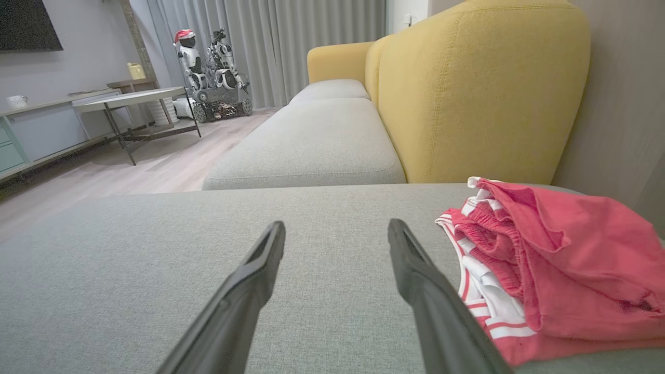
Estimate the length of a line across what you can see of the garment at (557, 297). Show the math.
Real span ≈ 15.2 cm
Edge pixels: (544, 190), (565, 356)
Span in the image = √((565 - 544)² + (356 - 190)²) = 167 px
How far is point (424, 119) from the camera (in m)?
0.558
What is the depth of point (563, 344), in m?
0.194
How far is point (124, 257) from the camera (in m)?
0.336
